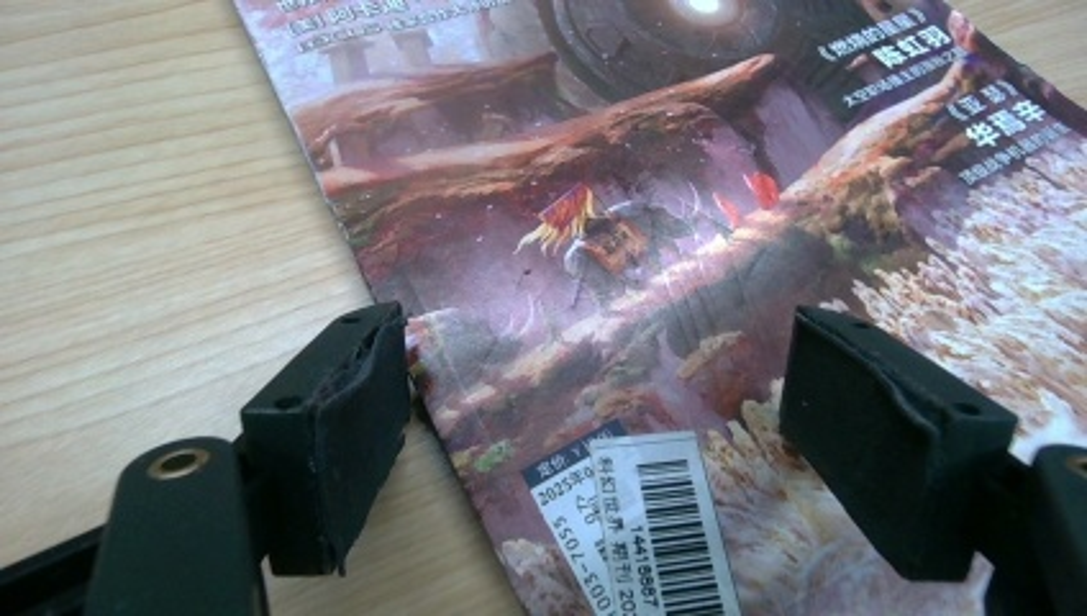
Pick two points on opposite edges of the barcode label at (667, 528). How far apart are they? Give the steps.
Real span ~ 1.8 cm
Edge pixels: (607, 544), (714, 517)
Span in the image = sqrt((714 - 607)**2 + (544 - 517)**2) = 110 px
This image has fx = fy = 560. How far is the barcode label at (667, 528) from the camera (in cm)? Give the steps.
Distance = focal length * real span / span in the image = 560 * 1.8 / 110 = 9.2 cm
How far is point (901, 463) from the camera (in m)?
0.067
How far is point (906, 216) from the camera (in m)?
0.128
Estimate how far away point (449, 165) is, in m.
0.120
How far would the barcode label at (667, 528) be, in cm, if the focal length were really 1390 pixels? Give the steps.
Distance = focal length * real span / span in the image = 1390 * 1.8 / 110 = 22.7 cm
